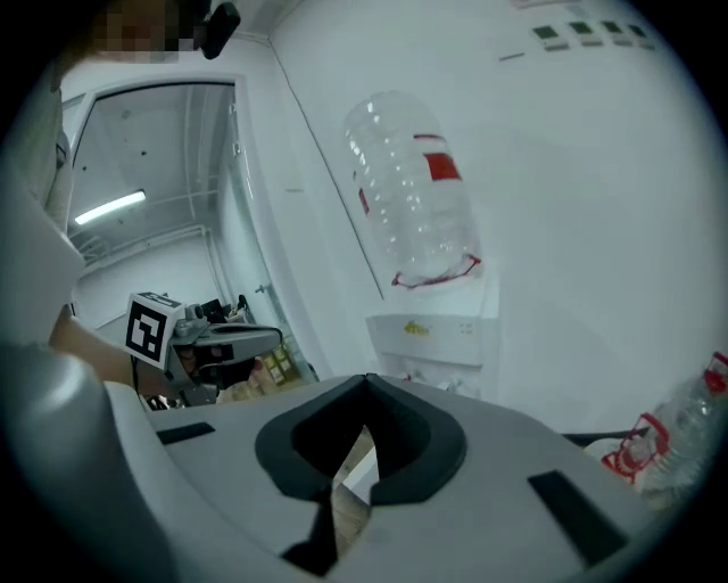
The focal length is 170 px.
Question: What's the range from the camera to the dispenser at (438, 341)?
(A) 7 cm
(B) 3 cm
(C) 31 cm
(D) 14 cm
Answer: C

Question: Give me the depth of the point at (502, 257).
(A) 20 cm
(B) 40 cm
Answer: B

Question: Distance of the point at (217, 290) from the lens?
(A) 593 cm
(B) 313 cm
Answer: B

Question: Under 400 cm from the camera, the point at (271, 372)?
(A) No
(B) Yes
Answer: B

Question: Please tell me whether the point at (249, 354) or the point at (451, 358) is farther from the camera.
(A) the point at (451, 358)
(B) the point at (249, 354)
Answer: A

